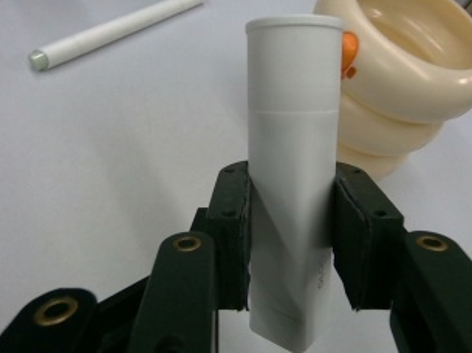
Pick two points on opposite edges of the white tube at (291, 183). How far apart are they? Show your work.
Actual span ≈ 2.1 cm
Edge pixels: (253, 183), (331, 183)
Apparent span = 331 - 253 = 78 px
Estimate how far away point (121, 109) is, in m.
0.212
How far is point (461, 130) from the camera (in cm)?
29.8
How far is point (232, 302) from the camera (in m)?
0.076
